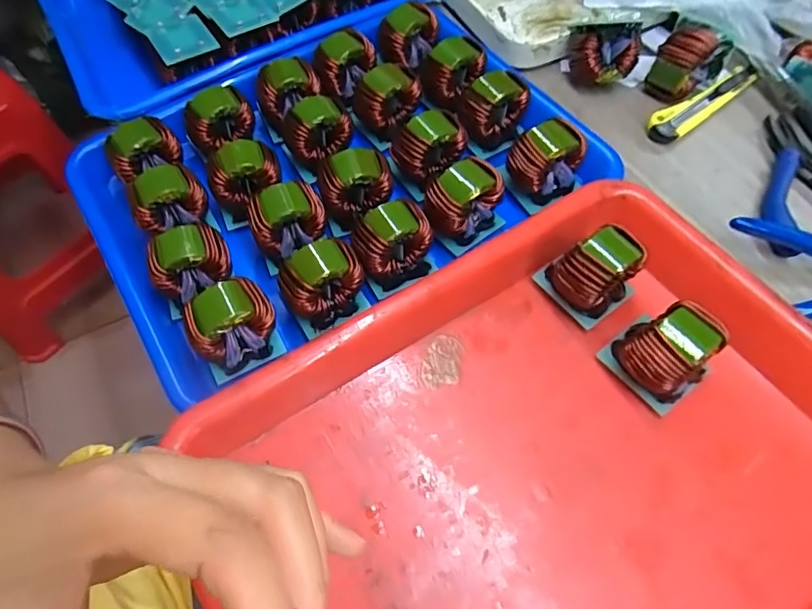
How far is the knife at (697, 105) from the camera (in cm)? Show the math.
Edges: (646, 135), (757, 74)
Real size parallel to the image plane ≈ 9.9 cm
Size in the image = √((757 - 646)² + (135 - 74)²) = 127 px
Focal length ≈ 520 px
Distance from the camera = focal length × real size / size in the image = 520 × 9.9 / 127 = 40.5 cm
